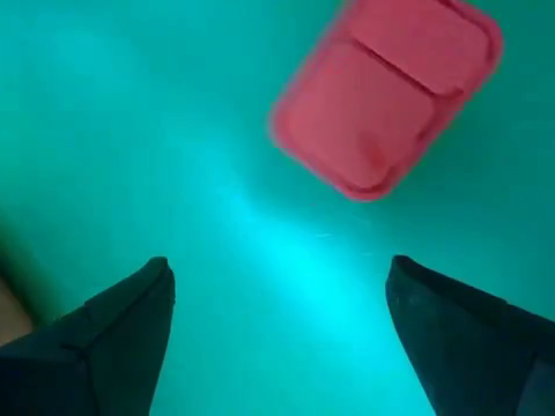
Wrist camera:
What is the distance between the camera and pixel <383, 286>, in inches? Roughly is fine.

8 inches.

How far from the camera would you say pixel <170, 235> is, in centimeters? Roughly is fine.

23 centimeters.

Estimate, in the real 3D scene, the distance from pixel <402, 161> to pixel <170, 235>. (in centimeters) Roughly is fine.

16 centimeters.

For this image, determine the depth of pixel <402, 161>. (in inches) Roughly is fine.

5 inches.

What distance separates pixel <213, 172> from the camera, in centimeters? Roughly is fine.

22 centimeters.

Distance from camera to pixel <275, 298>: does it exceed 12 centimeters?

Yes.

